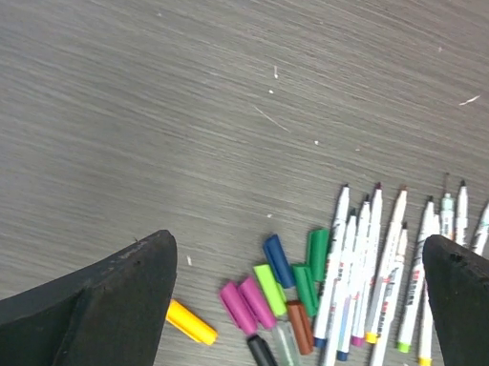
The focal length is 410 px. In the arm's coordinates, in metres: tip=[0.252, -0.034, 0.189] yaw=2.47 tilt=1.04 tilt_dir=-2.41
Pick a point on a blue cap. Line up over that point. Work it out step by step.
Blue cap: pixel (273, 249)
Where the gripper would land: (239, 247)
Error right in the image ≈ 0.024 m
Error up in the image ≈ -0.001 m
Image right, in the arm's axes = (cos(yaw), sin(yaw)) = (cos(2.47), sin(2.47)) = (-0.783, 0.622)
Image up, in the arm's axes = (-sin(yaw), cos(yaw)) = (-0.622, -0.783)
Move = error right × image right + error up × image up = 0.024 × (-0.783, 0.622) + (-0.001) × (-0.622, -0.783) = (-0.018, 0.016) m
Goal = tip + move = (0.252, -0.034) + (-0.018, 0.016) = (0.234, -0.018) m
Distance to move = √((-0.018)² + 0.016²) = 0.024 m
Lined up to begin with (within 0.02 m)? 0.024 ≥ 0.02, so no
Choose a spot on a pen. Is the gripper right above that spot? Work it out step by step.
Pen: pixel (337, 228)
Where the gripper would land: (239, 247)
Error right in the image ≈ 0.076 m
Error up in the image ≈ 0.015 m
Image right, in the arm's axes = (cos(yaw), sin(yaw)) = (cos(2.47), sin(2.47)) = (-0.783, 0.622)
Image up, in the arm's axes = (-sin(yaw), cos(yaw)) = (-0.622, -0.783)
Move = error right × image right + error up × image up = 0.076 × (-0.783, 0.622) + 0.015 × (-0.622, -0.783) = (-0.069, 0.036) m
Goal = tip + move = (0.252, -0.034) + (-0.069, 0.036) = (0.183, 0.002) m
Distance to move = √((-0.069)² + 0.036²) = 0.078 m
Lined up (within 0.02 m)? 0.078 ≥ 0.02, so no
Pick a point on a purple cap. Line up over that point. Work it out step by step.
Purple cap: pixel (230, 296)
Where the gripper would land: (239, 247)
Error right in the image ≈ -0.007 m
Error up in the image ≈ -0.036 m
Image right, in the arm's axes = (cos(yaw), sin(yaw)) = (cos(2.47), sin(2.47)) = (-0.783, 0.622)
Image up, in the arm's axes = (-sin(yaw), cos(yaw)) = (-0.622, -0.783)
Move = error right × image right + error up × image up = -0.007 × (-0.783, 0.622) + (-0.036) × (-0.622, -0.783) = (0.028, 0.024) m
Goal = tip + move = (0.252, -0.034) + (0.028, 0.024) = (0.280, -0.010) m
Distance to move = √(0.028² + 0.024²) = 0.037 m
Lined up to begin with (within 0.02 m)? 0.037 ≥ 0.02, so no
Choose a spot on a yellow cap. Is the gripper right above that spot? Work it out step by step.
Yellow cap: pixel (180, 317)
Where the gripper would land: (239, 247)
Error right in the image ≈ -0.042 m
Error up in the image ≈ -0.050 m
Image right, in the arm's axes = (cos(yaw), sin(yaw)) = (cos(2.47), sin(2.47)) = (-0.783, 0.622)
Image up, in the arm's axes = (-sin(yaw), cos(yaw)) = (-0.622, -0.783)
Move = error right × image right + error up × image up = -0.042 × (-0.783, 0.622) + (-0.050) × (-0.622, -0.783) = (0.064, 0.013) m
Goal = tip + move = (0.252, -0.034) + (0.064, 0.013) = (0.316, -0.021) m
Distance to move = √(0.064² + 0.013²) = 0.065 m
Lined up (within 0.02 m)? 0.065 ≥ 0.02, so no
